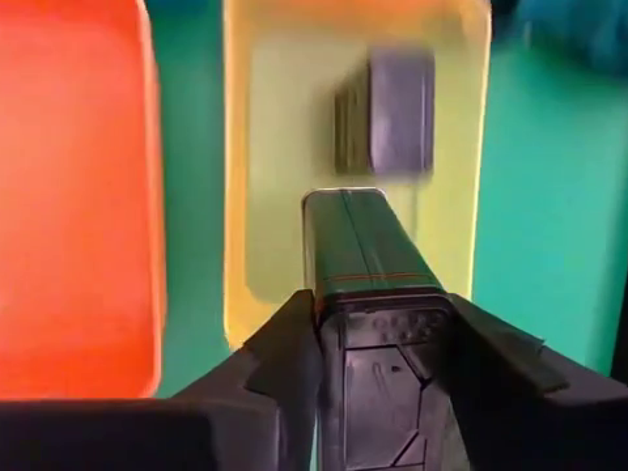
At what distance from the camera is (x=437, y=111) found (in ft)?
0.777

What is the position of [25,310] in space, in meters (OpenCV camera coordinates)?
(-0.164, 0.043, 0.250)

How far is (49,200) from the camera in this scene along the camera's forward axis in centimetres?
24.5

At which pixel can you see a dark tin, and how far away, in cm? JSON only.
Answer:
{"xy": [360, 249], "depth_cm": 10.3}

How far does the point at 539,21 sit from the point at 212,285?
24.6 centimetres

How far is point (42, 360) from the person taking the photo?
0.812 feet

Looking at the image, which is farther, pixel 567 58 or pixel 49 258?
pixel 567 58

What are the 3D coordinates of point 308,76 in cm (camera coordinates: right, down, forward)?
(-0.3, -9.6, 25.7)

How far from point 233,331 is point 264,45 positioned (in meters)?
0.156

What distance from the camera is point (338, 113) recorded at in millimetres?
248

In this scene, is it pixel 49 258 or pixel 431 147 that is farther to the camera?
pixel 49 258

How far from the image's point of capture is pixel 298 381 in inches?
2.92

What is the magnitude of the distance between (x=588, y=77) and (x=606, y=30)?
52mm

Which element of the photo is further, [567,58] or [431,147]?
[567,58]

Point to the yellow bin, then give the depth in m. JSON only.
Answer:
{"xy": [258, 157], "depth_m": 0.258}

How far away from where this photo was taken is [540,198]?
291mm

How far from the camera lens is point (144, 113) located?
246 millimetres

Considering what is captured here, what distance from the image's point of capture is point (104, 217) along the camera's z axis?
0.821 ft

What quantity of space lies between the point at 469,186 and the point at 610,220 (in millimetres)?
164
